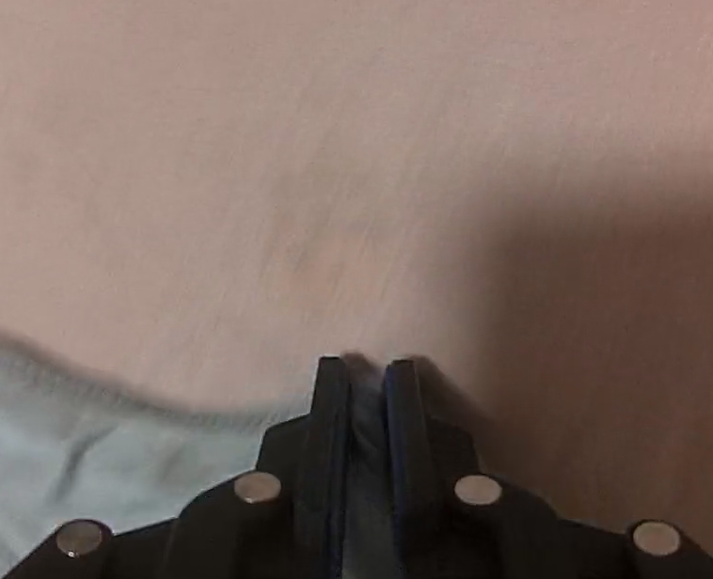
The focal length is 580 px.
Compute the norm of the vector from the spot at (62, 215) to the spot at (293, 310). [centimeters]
8.4 cm.
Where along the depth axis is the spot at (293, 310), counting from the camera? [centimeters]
12.8 cm.
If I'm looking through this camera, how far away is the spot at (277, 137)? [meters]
0.138 m.
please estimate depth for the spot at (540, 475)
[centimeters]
10.5 cm.
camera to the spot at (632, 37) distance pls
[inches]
4.5 in.
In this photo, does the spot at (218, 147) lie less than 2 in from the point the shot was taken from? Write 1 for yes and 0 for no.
0
